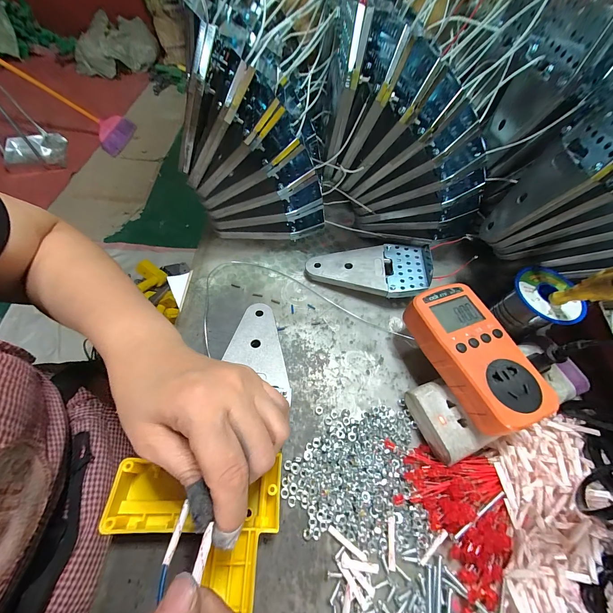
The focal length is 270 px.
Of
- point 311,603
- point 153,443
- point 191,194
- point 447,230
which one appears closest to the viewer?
point 153,443

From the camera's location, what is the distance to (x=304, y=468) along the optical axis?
22.3 cm

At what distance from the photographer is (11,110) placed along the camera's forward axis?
1454mm

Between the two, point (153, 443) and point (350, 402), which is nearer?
point (153, 443)

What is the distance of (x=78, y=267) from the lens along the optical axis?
0.24 m

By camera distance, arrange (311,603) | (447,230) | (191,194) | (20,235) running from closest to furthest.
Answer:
(311,603) < (20,235) < (447,230) < (191,194)

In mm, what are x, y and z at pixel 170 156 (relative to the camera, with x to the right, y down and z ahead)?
(-747, -823, 1497)

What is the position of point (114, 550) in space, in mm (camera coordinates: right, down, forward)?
(-134, 171, 191)

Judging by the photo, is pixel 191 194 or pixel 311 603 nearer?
pixel 311 603

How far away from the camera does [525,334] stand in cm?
29.9

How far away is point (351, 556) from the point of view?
0.650 ft

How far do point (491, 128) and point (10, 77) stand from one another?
250.2 centimetres

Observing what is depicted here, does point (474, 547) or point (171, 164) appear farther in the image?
point (171, 164)

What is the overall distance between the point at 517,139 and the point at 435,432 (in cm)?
28.2

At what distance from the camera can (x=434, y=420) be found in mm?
229

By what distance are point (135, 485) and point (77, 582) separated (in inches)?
5.21

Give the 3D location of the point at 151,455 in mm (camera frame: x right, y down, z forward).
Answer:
(-85, 81, 149)

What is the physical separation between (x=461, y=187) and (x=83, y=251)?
14.96 inches

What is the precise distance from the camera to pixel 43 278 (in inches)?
9.01

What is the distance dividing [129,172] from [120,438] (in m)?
1.70

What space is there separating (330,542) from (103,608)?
0.504 ft

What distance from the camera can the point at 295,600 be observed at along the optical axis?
0.617 ft

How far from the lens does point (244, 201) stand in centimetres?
30.0
